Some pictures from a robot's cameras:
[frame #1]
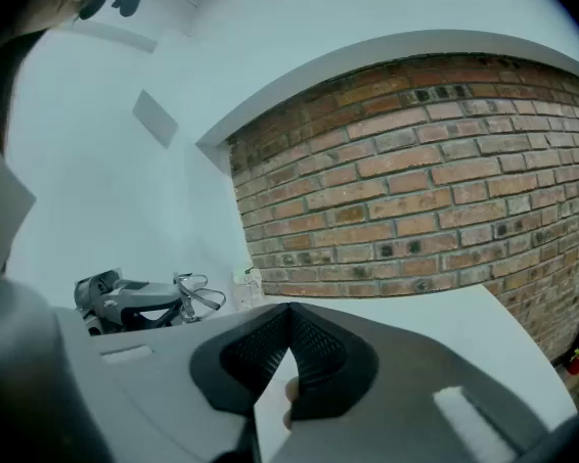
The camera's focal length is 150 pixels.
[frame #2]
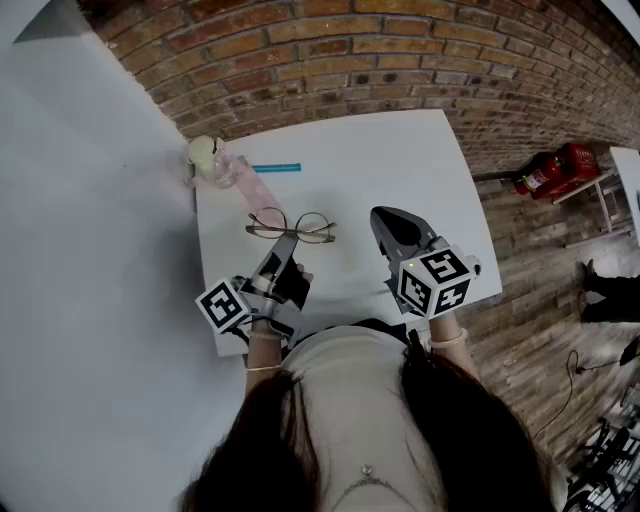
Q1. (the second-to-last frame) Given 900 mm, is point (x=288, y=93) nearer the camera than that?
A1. Yes.

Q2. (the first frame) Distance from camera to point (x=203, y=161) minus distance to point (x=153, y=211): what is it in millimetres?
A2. 101 mm.

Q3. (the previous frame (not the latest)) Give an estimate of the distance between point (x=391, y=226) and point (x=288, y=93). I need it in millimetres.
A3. 504 mm.

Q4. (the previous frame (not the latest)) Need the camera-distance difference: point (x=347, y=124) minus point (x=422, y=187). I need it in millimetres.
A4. 63 mm.

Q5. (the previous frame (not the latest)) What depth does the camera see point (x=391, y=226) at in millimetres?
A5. 382 mm.

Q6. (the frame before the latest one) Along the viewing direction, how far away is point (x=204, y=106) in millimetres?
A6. 428 mm.

